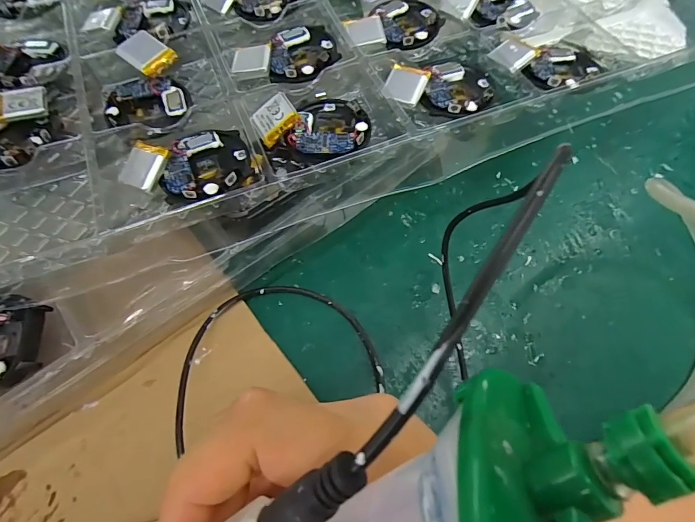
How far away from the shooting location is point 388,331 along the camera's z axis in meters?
0.202

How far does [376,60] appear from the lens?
222 mm

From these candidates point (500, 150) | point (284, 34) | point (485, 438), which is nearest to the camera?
point (485, 438)

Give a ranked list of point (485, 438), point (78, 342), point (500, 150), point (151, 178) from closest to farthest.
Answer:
point (485, 438)
point (78, 342)
point (151, 178)
point (500, 150)

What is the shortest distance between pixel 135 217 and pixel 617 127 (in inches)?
11.86

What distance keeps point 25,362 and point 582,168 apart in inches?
12.24

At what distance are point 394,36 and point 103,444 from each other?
257 mm

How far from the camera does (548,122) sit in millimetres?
267

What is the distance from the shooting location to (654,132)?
0.264 meters

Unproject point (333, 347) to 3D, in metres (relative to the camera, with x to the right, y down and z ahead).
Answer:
(-0.007, 0.043, 0.195)

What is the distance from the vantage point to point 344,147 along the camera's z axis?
0.185m

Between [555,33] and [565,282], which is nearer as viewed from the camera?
[565,282]

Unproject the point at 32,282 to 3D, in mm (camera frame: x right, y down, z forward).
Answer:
(-138, 9, 170)

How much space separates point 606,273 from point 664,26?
171 millimetres

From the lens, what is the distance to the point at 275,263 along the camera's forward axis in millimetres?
215

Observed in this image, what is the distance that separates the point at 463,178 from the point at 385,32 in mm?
97

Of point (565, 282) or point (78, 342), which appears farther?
point (565, 282)

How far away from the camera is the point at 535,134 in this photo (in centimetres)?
26.2

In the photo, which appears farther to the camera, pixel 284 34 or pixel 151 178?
pixel 284 34

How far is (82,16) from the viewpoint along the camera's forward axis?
233mm

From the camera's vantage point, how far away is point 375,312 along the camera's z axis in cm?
20.6

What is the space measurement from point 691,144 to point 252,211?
0.292 metres

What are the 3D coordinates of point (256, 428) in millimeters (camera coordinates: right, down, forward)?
(-21, 39, 90)
